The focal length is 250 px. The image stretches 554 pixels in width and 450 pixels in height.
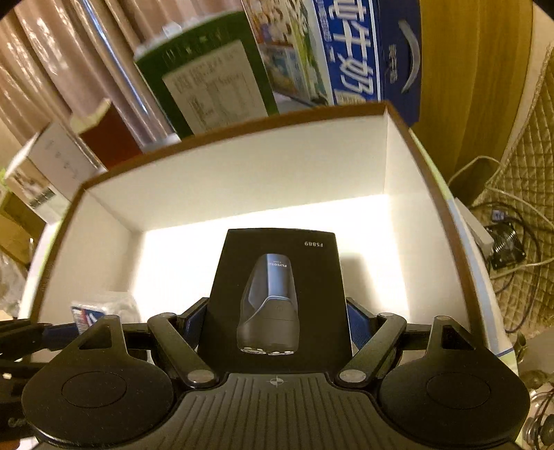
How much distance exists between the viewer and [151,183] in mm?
251

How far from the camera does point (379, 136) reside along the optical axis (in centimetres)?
19.7

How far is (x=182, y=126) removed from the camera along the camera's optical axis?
0.862 ft

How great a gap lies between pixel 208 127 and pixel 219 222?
0.379 feet

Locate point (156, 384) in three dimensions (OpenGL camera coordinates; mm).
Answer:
(-29, -35, -50)

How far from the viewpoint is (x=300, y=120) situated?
0.191 metres

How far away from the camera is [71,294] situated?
0.216 meters

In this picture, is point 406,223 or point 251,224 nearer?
point 406,223

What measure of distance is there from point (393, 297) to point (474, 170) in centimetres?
62.8

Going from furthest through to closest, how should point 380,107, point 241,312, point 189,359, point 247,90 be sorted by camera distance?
1. point 247,90
2. point 380,107
3. point 241,312
4. point 189,359

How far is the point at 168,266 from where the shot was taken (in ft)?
0.956

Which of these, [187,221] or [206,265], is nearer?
[206,265]

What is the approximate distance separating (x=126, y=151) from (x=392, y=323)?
17.99 inches

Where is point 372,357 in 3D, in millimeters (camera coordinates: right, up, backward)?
(27, -34, -65)

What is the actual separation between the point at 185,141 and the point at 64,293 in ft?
0.682

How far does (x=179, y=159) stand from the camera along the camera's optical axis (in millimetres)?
224

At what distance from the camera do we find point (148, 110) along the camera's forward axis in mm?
1106

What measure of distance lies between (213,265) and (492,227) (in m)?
0.656

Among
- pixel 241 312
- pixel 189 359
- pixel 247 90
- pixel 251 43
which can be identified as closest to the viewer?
pixel 189 359

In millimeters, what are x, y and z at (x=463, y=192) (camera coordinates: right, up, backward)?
(551, 136, -607)

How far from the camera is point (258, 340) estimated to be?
4.26 inches

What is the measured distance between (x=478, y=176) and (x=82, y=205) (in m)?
0.899

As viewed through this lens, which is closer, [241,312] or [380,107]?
[241,312]
